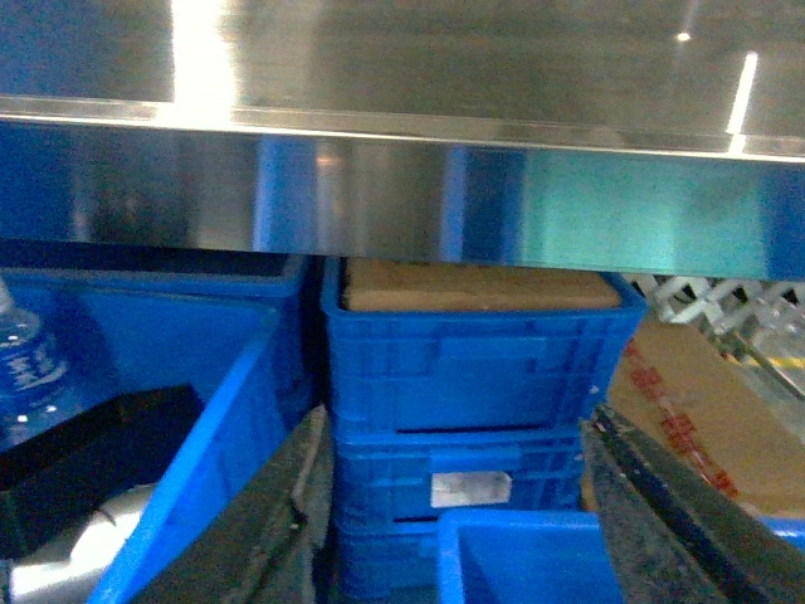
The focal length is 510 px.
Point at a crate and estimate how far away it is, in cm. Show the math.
Pixel: (411, 371)
Edge pixels: (329, 345), (618, 361)
Size in the image = √((618 − 329)² + (361 − 345)²) = 289 px
Real size ≈ 30.5 cm
Distance from the camera = focal length × real size ÷ size in the image = 510 × 30.5 ÷ 289 = 53.8 cm
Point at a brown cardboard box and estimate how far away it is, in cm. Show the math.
Pixel: (379, 283)
Edge pixels: (347, 285), (608, 285)
Size in the image = 608 − 347 = 261 px
Real size ≈ 28.2 cm
Distance from the camera = focal length × real size ÷ size in the image = 510 × 28.2 ÷ 261 = 55.1 cm
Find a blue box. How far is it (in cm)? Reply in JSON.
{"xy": [386, 472], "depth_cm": 58.6}
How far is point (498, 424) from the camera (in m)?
0.572
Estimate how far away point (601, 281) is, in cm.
56.4
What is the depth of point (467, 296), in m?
0.518
